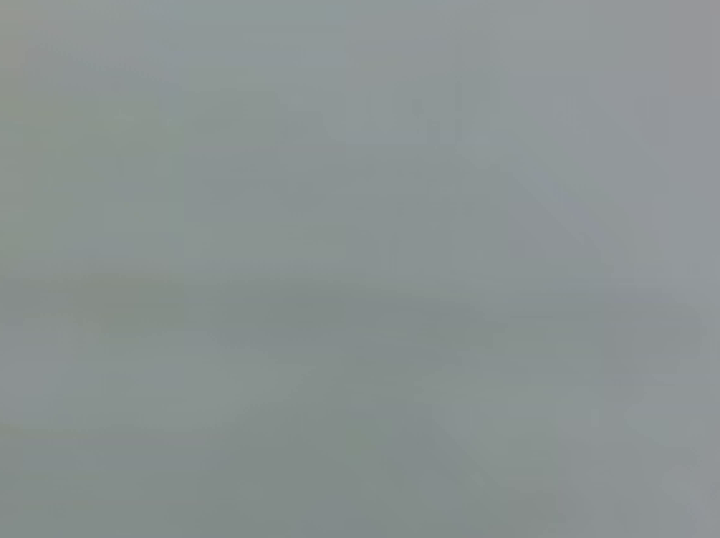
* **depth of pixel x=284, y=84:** 601 mm
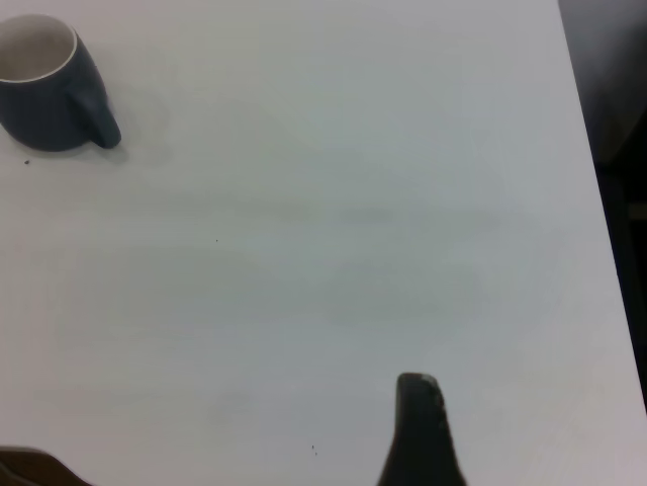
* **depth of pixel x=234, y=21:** 648 mm
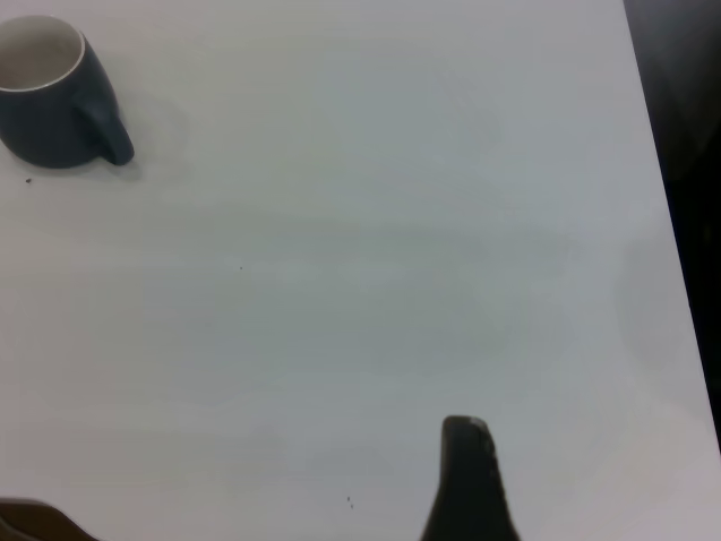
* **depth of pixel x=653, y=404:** 493 mm
